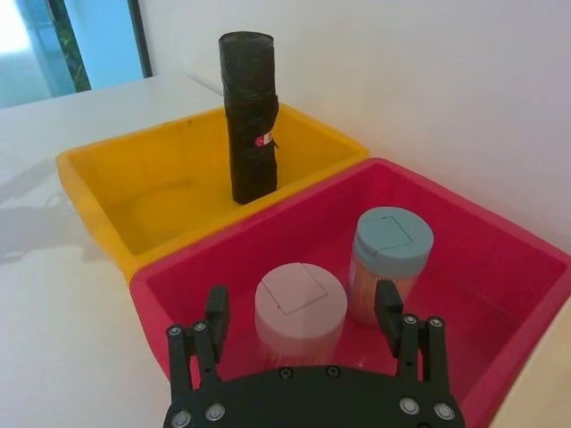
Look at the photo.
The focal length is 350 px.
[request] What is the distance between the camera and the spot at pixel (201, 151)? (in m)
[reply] 0.408 m
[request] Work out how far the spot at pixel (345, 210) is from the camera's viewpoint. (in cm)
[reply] 32.7 cm
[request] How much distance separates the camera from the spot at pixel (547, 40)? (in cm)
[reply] 25.8 cm
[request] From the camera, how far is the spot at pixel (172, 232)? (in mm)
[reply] 345 mm
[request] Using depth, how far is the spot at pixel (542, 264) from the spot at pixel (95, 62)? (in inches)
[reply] 60.6 in
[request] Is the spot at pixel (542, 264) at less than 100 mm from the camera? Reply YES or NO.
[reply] NO
